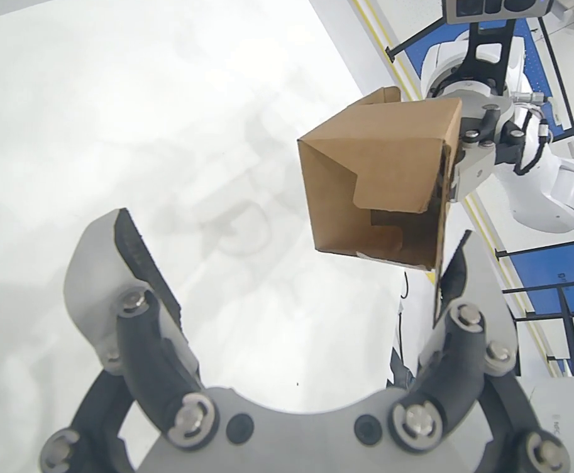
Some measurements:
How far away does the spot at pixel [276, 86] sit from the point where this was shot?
41.3 cm
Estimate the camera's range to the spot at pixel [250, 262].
31.7 cm
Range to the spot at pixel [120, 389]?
8.1 cm
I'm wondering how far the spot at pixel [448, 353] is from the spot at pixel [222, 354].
23.3 cm
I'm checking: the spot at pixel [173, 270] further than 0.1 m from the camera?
yes
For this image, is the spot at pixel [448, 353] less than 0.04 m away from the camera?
no
